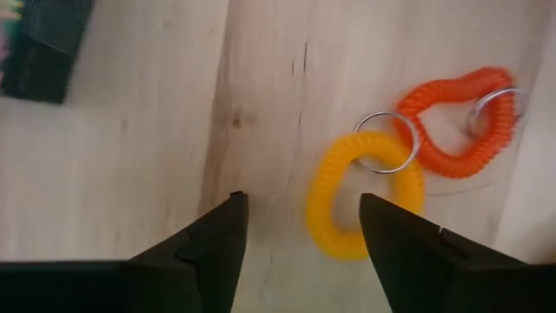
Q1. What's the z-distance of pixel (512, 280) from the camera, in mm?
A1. 45 mm

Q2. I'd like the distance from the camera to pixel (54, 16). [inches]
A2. 3 in

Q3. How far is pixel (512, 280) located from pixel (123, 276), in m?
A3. 0.06 m

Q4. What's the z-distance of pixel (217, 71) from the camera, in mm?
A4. 102 mm

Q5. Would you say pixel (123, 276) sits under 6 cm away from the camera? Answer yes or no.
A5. yes

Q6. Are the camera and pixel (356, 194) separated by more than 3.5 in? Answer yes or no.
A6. yes

